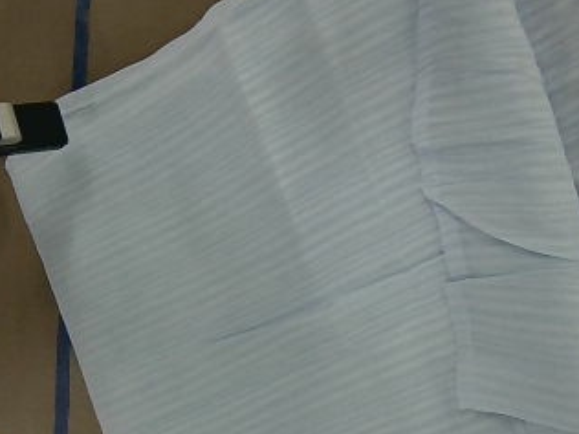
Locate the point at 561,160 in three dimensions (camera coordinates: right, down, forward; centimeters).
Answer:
(10.9, -2.3, 33.6)

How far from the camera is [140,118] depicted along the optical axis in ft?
1.41

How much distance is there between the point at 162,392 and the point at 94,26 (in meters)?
0.19

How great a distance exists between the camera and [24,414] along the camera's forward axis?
19.17 inches

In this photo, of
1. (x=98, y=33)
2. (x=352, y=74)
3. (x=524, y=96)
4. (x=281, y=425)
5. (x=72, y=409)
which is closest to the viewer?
(x=524, y=96)

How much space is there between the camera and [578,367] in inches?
12.95

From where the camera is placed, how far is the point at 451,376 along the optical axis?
36.7cm

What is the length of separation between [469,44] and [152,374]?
22.4 centimetres

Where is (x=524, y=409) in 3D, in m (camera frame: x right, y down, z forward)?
(0.096, 0.078, 0.343)

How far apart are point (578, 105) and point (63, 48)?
0.875 ft

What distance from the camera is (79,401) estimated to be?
0.47 m

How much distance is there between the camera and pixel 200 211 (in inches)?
16.44

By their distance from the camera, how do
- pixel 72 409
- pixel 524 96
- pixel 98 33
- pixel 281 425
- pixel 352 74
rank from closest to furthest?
pixel 524 96
pixel 352 74
pixel 281 425
pixel 98 33
pixel 72 409

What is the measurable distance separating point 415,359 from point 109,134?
19.4 cm

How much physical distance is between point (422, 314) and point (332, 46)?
0.409 ft

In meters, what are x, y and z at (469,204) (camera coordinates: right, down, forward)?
(0.076, -0.005, 0.355)

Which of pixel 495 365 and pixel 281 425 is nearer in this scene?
pixel 495 365

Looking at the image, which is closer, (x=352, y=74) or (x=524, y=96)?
(x=524, y=96)

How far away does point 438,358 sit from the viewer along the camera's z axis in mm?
369

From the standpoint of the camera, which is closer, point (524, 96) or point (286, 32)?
point (524, 96)

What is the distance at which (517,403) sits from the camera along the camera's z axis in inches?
13.60

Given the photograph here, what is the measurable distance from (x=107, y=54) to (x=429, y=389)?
0.766 feet

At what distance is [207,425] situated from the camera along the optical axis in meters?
0.42
